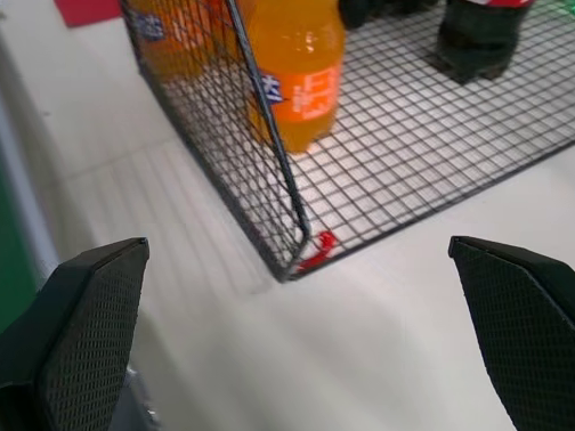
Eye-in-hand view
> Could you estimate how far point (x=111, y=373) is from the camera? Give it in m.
About 0.078 metres.
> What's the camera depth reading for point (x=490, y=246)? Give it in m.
About 0.095 metres.
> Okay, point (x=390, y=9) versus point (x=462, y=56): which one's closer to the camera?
Point (x=462, y=56).
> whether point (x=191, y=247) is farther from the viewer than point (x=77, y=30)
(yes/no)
No.
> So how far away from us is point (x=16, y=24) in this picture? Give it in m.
About 0.435 metres.
